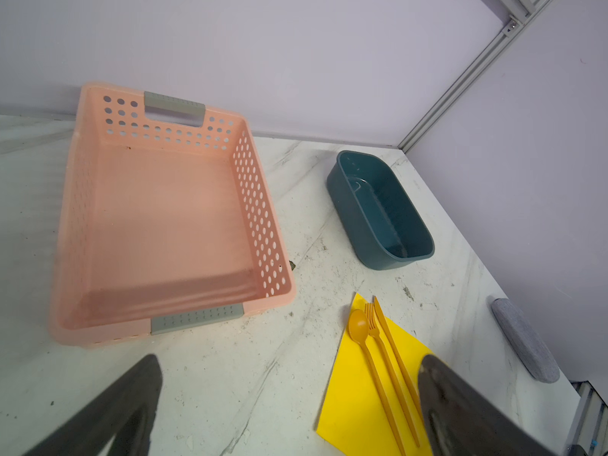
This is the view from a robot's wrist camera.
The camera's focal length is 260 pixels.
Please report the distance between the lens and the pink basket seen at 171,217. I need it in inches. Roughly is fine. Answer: around 14 inches
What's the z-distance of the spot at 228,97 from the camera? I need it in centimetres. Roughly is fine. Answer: around 48 centimetres
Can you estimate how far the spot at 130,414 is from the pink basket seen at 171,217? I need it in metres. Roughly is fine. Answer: around 0.31 metres
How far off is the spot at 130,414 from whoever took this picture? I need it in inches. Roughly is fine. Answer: around 3 inches
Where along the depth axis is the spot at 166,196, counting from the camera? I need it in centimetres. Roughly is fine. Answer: around 36 centimetres
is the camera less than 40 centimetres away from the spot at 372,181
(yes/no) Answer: no
